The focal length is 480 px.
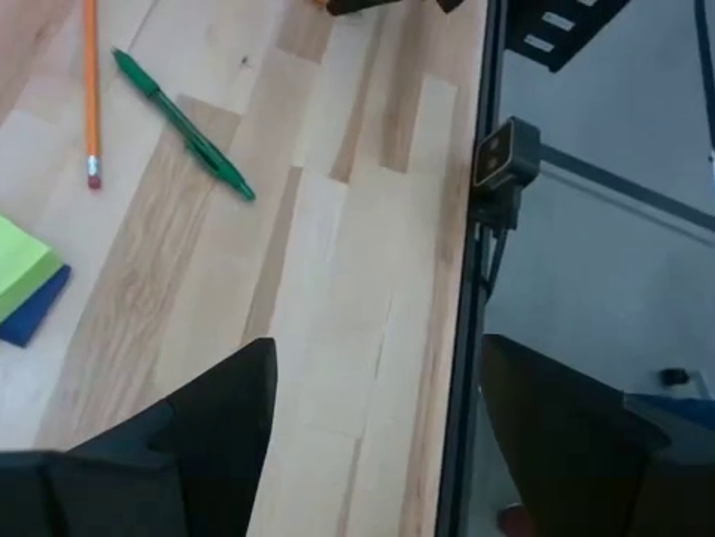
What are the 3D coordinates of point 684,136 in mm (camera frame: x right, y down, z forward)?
(1337, -539, 2041)

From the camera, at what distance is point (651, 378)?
152.1cm

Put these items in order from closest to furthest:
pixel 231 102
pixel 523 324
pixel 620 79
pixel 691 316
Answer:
pixel 231 102 → pixel 523 324 → pixel 691 316 → pixel 620 79

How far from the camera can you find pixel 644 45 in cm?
218.5

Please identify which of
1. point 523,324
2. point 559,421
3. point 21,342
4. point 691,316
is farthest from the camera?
point 691,316

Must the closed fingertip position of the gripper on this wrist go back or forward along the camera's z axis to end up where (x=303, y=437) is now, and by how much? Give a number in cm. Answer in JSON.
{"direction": "forward", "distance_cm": 17.7}

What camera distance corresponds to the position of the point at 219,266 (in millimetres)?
306

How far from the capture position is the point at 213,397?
0.238 ft

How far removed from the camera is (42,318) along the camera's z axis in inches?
10.23

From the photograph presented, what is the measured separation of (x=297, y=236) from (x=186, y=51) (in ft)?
0.545

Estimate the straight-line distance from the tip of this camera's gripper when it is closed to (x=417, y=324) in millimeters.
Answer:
235

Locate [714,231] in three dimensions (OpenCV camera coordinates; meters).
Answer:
(1.342, -0.137, 1.880)

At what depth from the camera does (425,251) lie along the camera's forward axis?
14.38 inches

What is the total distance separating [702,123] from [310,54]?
2.329m

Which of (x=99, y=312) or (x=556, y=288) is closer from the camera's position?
(x=99, y=312)

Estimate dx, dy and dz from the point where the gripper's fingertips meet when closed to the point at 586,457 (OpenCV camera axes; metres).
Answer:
(0.029, 0.007, -0.040)

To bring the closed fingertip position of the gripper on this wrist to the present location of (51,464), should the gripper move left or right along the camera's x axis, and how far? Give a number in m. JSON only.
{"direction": "left", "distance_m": 0.027}

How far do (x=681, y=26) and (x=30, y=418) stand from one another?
2.976 meters

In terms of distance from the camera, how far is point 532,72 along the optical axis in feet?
6.060

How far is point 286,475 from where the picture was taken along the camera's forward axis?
0.276 m

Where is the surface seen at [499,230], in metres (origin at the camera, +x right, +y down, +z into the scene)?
(0.104, -0.028, 0.361)

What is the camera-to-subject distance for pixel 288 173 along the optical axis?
34.8 cm

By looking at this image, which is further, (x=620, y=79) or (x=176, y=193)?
(x=620, y=79)

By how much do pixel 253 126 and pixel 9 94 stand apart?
0.158 meters

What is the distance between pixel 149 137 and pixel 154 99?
0.097 feet

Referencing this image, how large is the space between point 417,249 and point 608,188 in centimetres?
165.5

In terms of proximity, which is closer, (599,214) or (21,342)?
(21,342)
